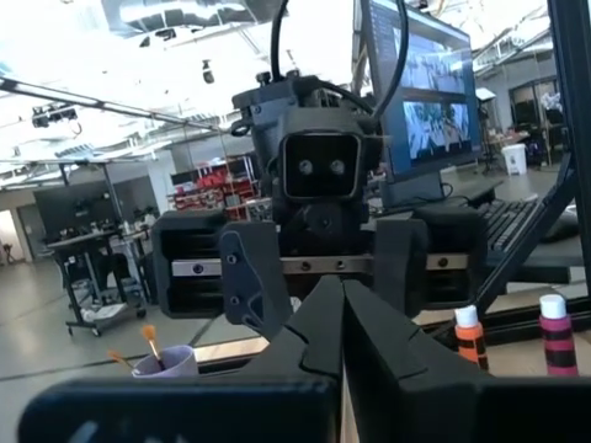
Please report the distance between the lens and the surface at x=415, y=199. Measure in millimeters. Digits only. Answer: 1105
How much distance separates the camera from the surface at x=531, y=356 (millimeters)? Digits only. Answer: 541
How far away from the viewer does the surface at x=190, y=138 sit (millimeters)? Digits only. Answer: 5480
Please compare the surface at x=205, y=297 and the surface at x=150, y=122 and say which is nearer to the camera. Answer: surface at x=205, y=297
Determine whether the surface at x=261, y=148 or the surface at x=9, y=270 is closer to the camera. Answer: surface at x=261, y=148
